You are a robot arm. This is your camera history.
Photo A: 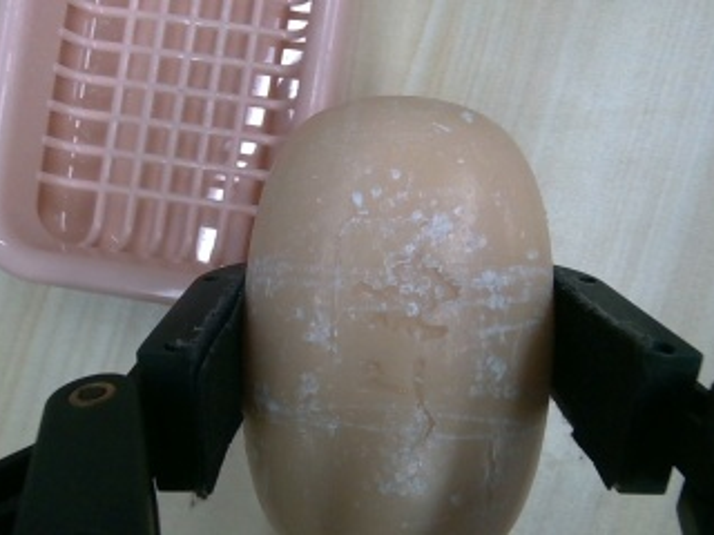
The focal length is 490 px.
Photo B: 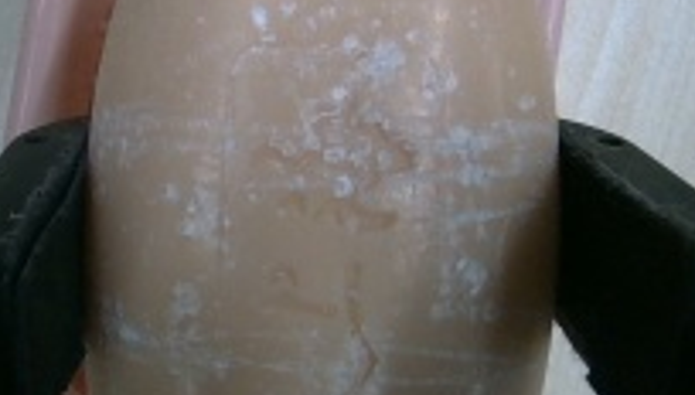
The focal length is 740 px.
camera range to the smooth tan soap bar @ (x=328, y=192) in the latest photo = 7.6 cm
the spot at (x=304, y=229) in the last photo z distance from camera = 7.6 cm
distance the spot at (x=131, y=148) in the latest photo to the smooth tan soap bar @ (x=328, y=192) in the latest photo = 2.1 cm
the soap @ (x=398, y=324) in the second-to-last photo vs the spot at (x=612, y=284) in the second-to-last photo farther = The spot at (x=612, y=284) in the second-to-last photo
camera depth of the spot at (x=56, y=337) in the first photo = 14.9 cm
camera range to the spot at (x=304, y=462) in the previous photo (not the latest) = 7.7 cm
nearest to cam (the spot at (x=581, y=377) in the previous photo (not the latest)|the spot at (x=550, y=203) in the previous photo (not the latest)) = The spot at (x=581, y=377) in the previous photo (not the latest)
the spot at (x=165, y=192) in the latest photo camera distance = 7.5 cm
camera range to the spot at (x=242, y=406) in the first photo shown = 8.5 cm
